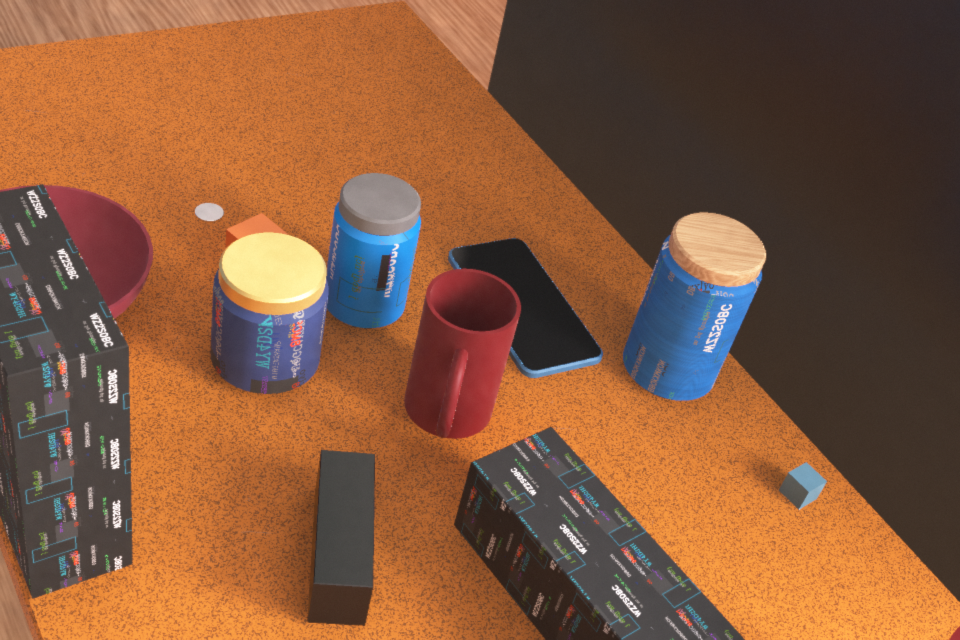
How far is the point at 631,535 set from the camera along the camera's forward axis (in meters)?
0.770

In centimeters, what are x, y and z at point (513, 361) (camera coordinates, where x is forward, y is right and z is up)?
(96.4, 2.7, -3.3)

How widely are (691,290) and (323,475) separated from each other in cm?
30.1

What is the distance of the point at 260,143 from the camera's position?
111.6cm

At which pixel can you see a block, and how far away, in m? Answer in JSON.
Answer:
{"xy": [802, 485], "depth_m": 0.896}

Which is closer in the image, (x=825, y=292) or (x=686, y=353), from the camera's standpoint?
(x=686, y=353)

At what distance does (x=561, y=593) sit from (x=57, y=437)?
0.313 meters

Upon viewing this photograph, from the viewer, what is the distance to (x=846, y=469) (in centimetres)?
115.0

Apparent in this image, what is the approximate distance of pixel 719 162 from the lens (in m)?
1.202

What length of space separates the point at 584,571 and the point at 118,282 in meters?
0.432

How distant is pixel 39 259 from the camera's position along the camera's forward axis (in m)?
0.670

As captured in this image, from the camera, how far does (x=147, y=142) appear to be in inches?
42.76

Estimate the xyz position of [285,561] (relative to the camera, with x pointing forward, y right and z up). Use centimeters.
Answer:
(79.0, -12.7, -15.8)

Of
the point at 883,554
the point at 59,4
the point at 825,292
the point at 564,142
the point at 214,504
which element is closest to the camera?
the point at 214,504

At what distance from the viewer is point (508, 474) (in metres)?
0.789

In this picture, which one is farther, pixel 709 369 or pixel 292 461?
pixel 709 369

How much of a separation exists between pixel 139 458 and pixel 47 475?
0.524 ft

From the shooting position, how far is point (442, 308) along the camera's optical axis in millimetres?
886
